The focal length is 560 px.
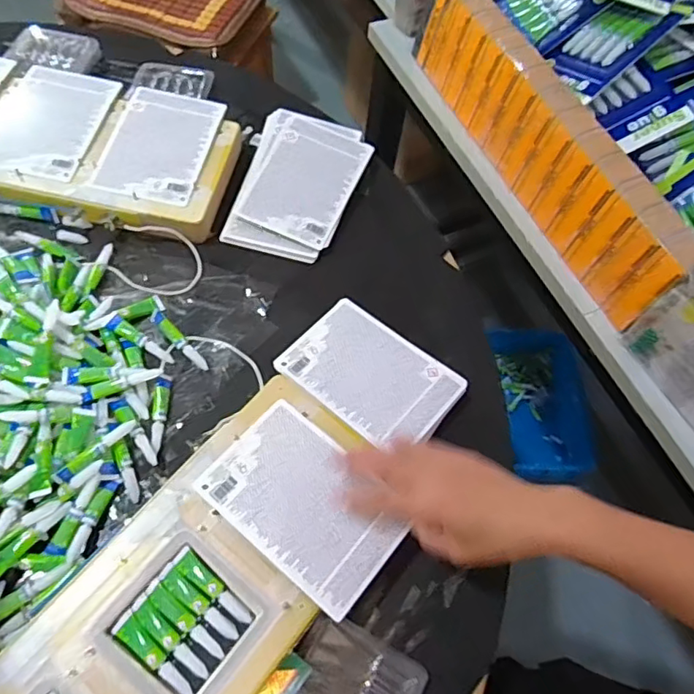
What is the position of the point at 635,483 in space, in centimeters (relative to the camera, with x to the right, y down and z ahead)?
(67.7, 31.9, 131.5)

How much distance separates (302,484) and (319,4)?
2.180m

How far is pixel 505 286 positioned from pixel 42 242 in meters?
1.213

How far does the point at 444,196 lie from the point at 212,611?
4.358 ft

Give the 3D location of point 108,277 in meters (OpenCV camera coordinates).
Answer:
(-0.265, -0.077, 0.623)

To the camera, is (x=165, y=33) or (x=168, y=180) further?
(x=165, y=33)

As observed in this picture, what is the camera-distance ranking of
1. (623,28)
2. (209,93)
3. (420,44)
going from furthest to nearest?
1. (420,44)
2. (209,93)
3. (623,28)

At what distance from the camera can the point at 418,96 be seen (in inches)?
32.33

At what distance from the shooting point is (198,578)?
46.7 cm

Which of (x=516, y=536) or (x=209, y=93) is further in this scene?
(x=209, y=93)

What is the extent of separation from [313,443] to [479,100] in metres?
0.514

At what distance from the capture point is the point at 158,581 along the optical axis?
18.19 inches

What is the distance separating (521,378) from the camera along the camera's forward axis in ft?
4.866

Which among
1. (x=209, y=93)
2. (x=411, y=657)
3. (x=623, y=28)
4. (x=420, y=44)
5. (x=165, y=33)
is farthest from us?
(x=165, y=33)

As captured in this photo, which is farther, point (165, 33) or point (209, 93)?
point (165, 33)

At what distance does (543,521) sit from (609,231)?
1.168 ft

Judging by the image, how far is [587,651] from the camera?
1.223 meters

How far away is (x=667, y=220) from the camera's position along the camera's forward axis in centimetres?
58.1

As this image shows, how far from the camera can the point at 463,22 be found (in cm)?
73.1

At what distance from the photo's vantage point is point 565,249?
2.221 feet

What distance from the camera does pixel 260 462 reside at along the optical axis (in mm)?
504

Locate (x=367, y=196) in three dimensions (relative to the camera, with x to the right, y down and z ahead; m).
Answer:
(0.026, -0.190, 0.706)

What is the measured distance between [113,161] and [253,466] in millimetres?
401
